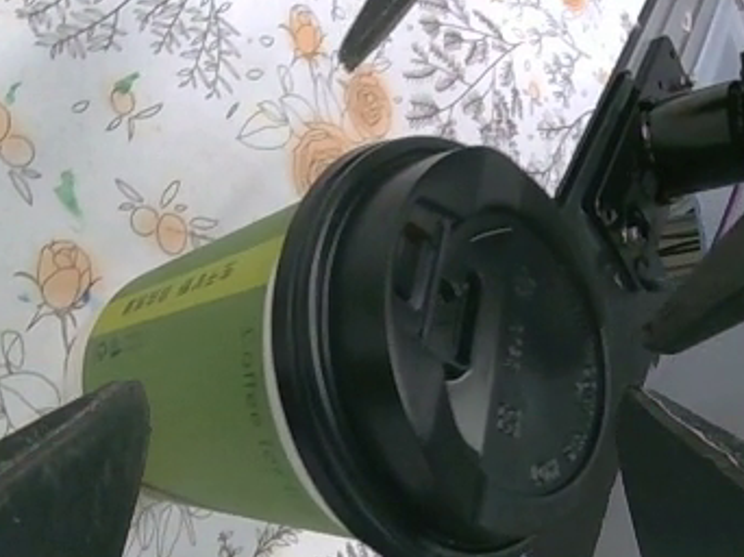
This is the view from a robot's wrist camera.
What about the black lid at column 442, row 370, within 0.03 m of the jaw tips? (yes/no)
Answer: yes
